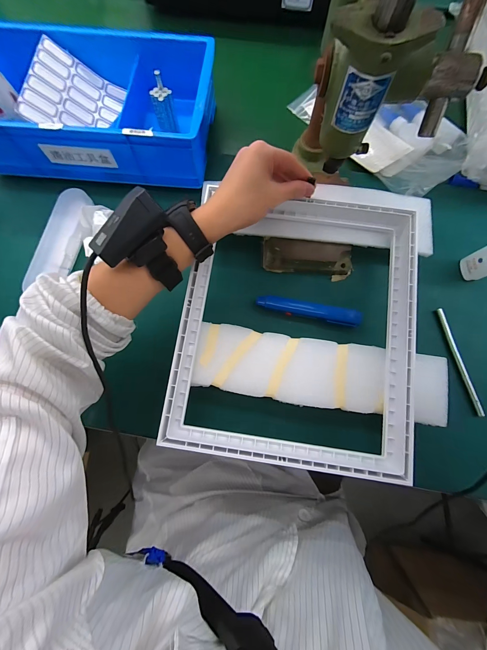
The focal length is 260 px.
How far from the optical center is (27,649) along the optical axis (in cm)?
14.5

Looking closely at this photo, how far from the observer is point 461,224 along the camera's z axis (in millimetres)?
389

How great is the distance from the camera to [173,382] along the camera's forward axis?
301 mm

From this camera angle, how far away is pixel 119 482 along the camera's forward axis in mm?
556

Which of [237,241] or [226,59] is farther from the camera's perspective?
[226,59]

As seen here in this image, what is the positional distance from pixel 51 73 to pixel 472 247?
0.660 meters

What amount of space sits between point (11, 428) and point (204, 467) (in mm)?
346

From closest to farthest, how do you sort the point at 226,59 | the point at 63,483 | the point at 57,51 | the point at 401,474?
the point at 63,483
the point at 401,474
the point at 57,51
the point at 226,59

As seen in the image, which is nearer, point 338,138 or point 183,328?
point 338,138

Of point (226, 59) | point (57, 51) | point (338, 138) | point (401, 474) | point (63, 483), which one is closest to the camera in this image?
point (63, 483)

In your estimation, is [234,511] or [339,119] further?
[234,511]

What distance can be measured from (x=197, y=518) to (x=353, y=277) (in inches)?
17.13

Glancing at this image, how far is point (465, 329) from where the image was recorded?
373 mm

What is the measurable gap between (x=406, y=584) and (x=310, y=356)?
91.2cm

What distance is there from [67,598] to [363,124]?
1.364 ft

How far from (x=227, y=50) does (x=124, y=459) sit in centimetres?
79.2

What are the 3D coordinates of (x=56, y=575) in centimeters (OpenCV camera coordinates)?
(-12.7, 16.9, 17.8)

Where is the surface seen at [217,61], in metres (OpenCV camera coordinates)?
(-0.044, -0.451, 0.452)

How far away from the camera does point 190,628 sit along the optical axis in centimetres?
18.5

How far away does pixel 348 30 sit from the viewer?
6.84 inches

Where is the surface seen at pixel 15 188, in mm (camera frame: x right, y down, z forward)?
(-375, -224, 435)

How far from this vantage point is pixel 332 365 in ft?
1.065

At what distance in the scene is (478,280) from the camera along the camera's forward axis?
383 mm
